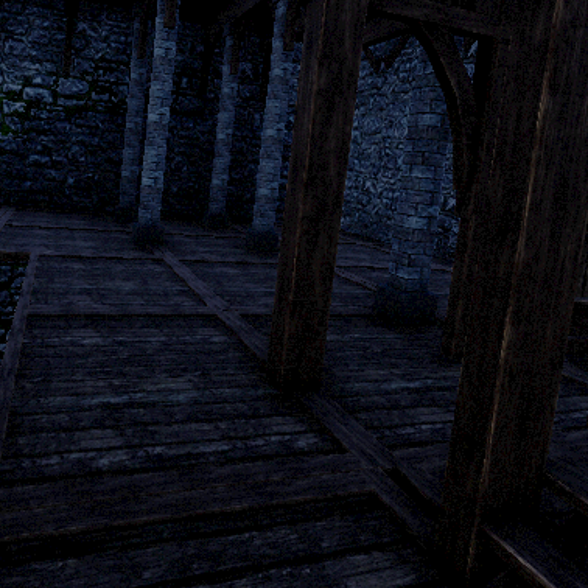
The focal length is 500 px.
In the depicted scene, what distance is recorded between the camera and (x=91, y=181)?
44.0ft

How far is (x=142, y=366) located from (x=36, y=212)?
10.0 meters

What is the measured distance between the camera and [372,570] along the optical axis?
8.04 ft

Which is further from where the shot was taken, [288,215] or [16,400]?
[288,215]

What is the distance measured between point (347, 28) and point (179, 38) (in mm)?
12539

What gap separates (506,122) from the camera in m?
2.06

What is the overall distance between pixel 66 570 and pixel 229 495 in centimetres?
83

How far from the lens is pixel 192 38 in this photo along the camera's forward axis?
13931 millimetres

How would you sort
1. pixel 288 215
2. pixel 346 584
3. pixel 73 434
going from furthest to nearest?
1. pixel 288 215
2. pixel 73 434
3. pixel 346 584

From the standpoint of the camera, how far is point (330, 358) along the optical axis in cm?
490

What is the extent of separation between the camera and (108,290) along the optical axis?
601cm

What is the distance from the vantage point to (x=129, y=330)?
478 cm

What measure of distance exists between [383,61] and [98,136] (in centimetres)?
872

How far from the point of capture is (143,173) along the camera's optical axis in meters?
9.01

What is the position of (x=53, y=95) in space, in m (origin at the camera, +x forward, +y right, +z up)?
(12.68, -6.85, 5.63)

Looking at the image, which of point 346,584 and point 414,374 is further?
point 414,374

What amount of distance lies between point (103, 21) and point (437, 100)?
11366 mm

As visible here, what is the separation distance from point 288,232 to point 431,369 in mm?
2110

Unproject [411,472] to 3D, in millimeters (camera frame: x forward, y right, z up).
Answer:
(3199, 639, -984)

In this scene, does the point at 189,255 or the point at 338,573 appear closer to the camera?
the point at 338,573

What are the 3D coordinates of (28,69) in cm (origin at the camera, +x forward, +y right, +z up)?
(1221, -740, 624)

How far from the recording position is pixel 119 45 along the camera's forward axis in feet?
42.9

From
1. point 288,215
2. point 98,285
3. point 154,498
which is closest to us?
point 154,498
